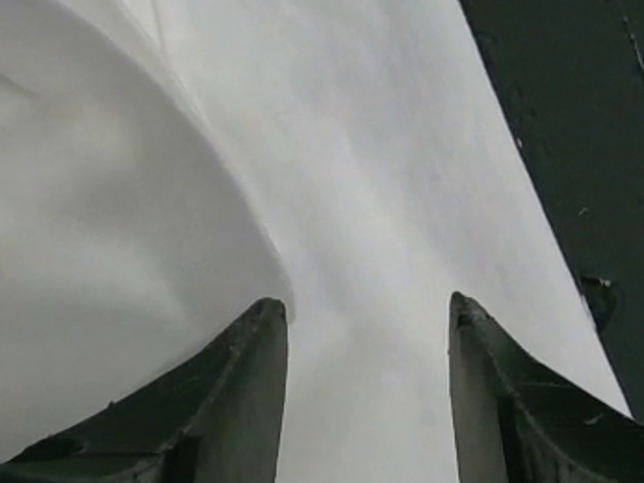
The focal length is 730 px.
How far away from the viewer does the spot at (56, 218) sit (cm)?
17

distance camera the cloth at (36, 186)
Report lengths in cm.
17

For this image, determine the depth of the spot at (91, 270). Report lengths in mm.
172

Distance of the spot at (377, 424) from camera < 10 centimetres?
no

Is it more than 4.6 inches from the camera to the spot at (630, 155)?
yes

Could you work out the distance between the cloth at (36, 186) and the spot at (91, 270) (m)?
0.02

